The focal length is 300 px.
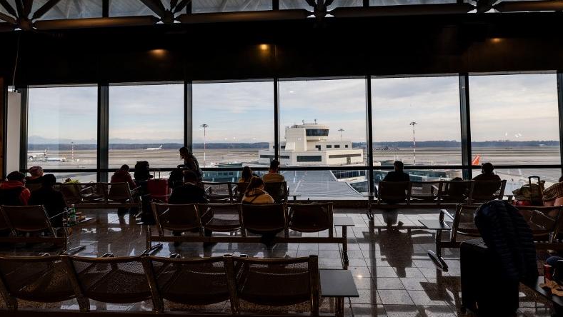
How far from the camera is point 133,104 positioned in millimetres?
9384

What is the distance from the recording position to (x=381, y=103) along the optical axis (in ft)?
27.0

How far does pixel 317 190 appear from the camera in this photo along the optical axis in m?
8.21

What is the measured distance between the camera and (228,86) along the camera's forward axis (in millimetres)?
9240

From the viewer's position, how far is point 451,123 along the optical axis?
8.43m

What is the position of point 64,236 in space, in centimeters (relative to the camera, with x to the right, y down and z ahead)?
(-307, 112, 443)

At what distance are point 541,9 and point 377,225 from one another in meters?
6.05

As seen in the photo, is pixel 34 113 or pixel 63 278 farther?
pixel 34 113

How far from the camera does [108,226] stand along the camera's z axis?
6.28 meters

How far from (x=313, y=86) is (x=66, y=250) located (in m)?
7.07

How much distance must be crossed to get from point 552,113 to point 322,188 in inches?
265

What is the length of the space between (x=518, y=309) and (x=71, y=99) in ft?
38.0

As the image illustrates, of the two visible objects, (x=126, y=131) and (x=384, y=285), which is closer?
(x=384, y=285)

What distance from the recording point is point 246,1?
852 centimetres

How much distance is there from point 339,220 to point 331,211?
0.20 meters

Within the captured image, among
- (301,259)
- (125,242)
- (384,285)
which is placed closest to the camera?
(301,259)

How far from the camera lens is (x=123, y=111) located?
31.1 feet

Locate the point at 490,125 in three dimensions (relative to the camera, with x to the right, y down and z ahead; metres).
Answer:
(6.28, -0.98, 8.87)

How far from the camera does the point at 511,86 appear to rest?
29.0ft

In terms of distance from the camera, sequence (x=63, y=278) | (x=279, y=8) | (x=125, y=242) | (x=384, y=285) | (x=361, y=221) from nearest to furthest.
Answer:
(x=63, y=278), (x=384, y=285), (x=125, y=242), (x=361, y=221), (x=279, y=8)

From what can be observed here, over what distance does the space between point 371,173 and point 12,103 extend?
32.9ft

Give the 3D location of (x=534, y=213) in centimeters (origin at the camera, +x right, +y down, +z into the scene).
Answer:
(301, 65, 344)

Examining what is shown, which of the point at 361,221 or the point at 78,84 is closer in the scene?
the point at 361,221
